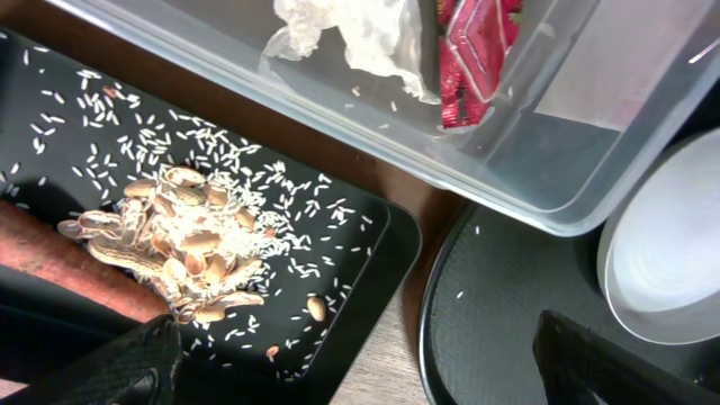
Depth ordering question: the spot at 309,246 in front of the white tissue at 350,33 relative to the camera? Reply YES or NO. NO
Would you say the carrot at 62,264 sits under 0.091 metres away from the camera? Reply YES or NO. NO
From where this photo was taken, how far away is the red wrapper at 478,51, in meters? No need to be exact. Leave out the unit. 0.20
How far from the camera would you say the spot at 109,59 is, in meters? No need to be exact. Leave out the unit. 0.20
Measure the white tissue at 350,33 to the spot at 309,246, straight line. Answer in meters. No need to be exact. Leave out the unit. 0.14
